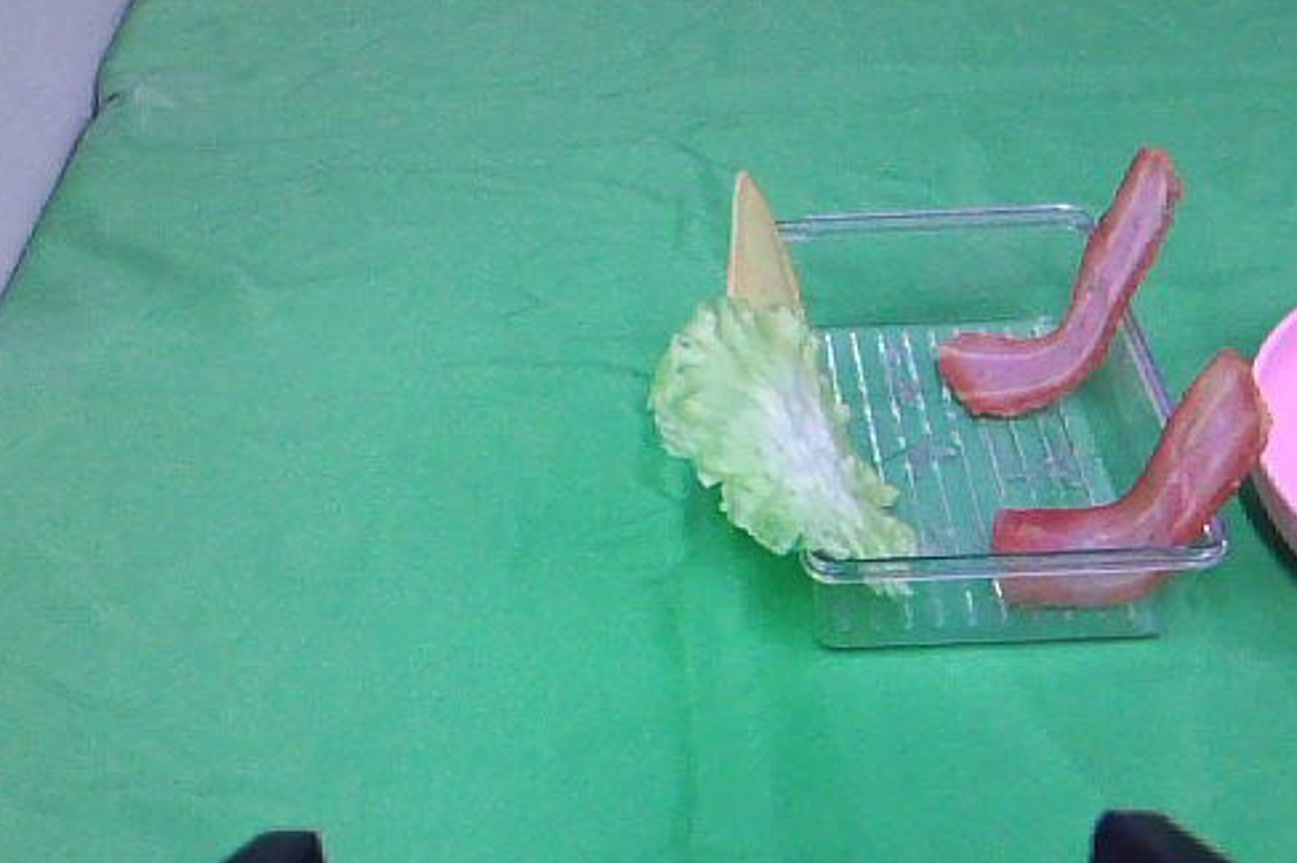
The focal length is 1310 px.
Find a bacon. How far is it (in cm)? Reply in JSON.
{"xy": [1005, 374], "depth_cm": 53.0}
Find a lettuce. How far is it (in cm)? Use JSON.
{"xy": [744, 400], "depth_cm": 43.6}
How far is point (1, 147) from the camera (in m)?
0.604
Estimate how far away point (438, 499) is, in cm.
49.8
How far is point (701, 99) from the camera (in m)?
0.690
